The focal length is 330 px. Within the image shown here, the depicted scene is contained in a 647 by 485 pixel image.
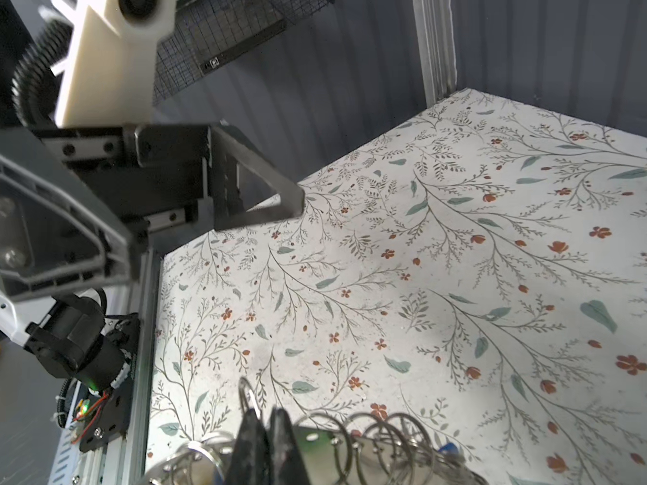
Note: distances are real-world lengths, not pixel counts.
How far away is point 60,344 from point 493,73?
0.814 m

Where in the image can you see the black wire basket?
(248, 7)

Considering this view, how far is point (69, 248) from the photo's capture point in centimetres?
12.3

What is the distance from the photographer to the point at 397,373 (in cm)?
35.1

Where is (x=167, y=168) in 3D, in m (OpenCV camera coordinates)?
(-0.095, -0.042, 0.184)

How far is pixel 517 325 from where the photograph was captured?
0.353 metres

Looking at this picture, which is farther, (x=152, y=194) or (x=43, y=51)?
(x=152, y=194)

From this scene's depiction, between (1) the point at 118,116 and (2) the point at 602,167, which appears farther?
(2) the point at 602,167

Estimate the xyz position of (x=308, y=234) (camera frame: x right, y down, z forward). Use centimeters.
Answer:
(-3.1, -1.3, 55.5)

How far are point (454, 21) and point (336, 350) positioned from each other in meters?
0.639

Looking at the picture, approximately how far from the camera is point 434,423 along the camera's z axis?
0.312m

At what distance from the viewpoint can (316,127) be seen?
2.357ft

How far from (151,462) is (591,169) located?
0.627m

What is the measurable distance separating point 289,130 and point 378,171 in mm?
218

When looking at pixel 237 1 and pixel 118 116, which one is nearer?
pixel 118 116

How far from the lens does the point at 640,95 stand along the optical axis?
481 mm

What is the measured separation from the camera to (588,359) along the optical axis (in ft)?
1.042

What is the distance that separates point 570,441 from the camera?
0.282 meters
